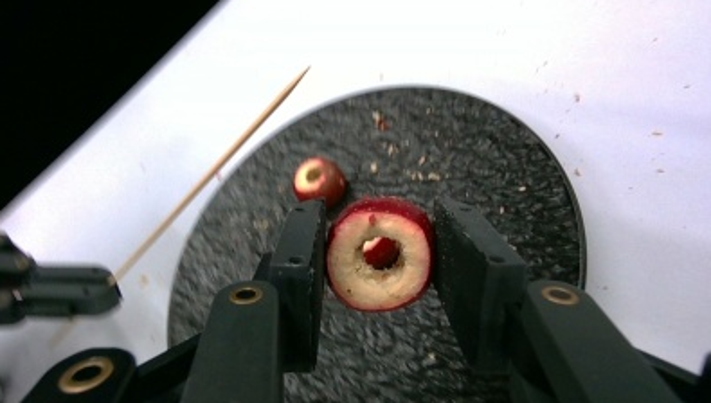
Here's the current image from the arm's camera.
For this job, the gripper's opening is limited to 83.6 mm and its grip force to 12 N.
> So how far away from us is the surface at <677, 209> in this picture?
161 mm
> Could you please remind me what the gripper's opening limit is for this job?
The gripper's opening is limited to 83.6 mm.
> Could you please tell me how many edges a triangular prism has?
A triangular prism has nine edges.
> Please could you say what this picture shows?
It shows a dark gripper holding a cored red piece that looks like fruit over a round black plate on a white surface.
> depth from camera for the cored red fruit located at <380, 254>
104 mm
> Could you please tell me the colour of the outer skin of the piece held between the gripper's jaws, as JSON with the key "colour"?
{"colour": "red"}
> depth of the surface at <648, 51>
207 mm
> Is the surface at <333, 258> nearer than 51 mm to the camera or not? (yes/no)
No
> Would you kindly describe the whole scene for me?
A dark gripper holds a red-skinned, pale-fleshed piece with a hole through its middle above a round, black, textured plate. A smaller red piece and some crumbs lie on the plate, and a thin pointed wooden stick rests across its left side. The surface around the plate is white, with a few more crumbs scattered on it.
